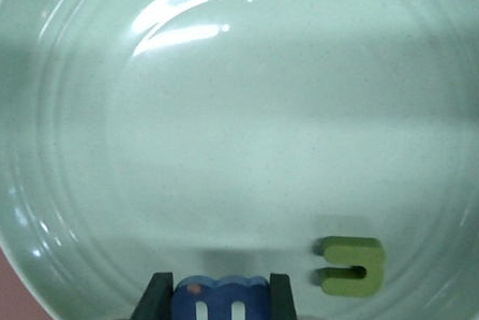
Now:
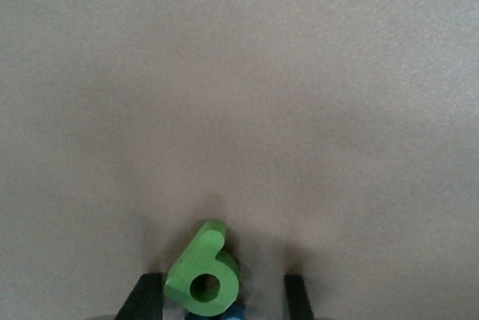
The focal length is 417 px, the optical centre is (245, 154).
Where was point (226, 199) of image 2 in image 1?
out of view
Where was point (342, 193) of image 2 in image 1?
out of view
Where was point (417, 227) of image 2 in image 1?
out of view
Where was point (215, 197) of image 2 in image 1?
out of view
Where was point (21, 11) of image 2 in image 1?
out of view
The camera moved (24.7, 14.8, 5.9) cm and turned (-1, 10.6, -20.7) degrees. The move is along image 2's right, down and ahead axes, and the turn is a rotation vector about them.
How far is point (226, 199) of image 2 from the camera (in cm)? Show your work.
In image 1: out of view, so can't triangulate
Depth by eye ≈ 14.6 cm
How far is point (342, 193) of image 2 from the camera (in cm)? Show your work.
In image 1: out of view, so can't triangulate
Depth by eye ≈ 14.4 cm
